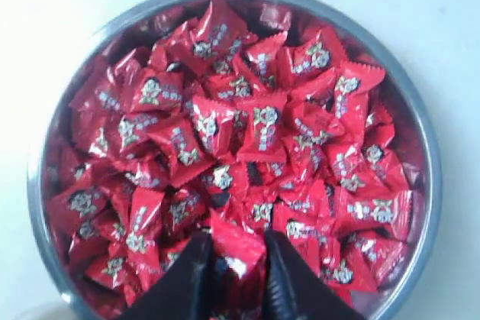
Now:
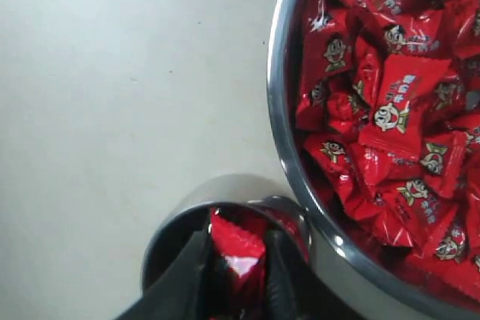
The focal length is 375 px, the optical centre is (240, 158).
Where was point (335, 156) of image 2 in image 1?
[116, 272]
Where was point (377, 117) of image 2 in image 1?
[128, 242]
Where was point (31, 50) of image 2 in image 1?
out of view
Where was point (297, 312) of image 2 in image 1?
on the gripper
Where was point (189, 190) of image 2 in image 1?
out of view
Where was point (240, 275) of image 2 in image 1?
moved
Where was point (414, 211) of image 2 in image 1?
hidden
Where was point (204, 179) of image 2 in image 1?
[28, 309]
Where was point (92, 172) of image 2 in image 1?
out of view
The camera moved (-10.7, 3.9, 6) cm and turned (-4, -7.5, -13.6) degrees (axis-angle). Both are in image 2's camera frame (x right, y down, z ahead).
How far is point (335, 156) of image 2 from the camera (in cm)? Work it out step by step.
Match in image 1: (116, 272)
Lens distortion: small
Corrected for the turn = (116, 272) rotated by (4, 7.5, 13.6) degrees = (151, 216)
Parallax in x = 151 - 335 = -184 px
Pixels from centre = 151 - 240 = -89 px
Depth = (focal length * move right - pixels from centre * move ahead) / parallax = (375 * (-10.7) - (-89) * 6) / (-184) = (-4012.5 - (-534)) / (-184) = -3478.5 / (-184) = 18.9 cm
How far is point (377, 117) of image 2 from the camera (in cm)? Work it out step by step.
Match in image 1: (128, 242)
Lens distortion: small
Corrected for the turn = (128, 242) rotated by (4, 7.5, 13.6) degrees = (168, 191)
Parallax in x = 168 - 377 = -209 px
Pixels from centre = 168 - 240 = -72 px
Depth = (focal length * move right - pixels from centre * move ahead) / parallax = (375 * (-10.7) - (-72) * 6) / (-209) = (-4012.5 - (-432)) / (-209) = -3580.5 / (-209) = 17.1 cm
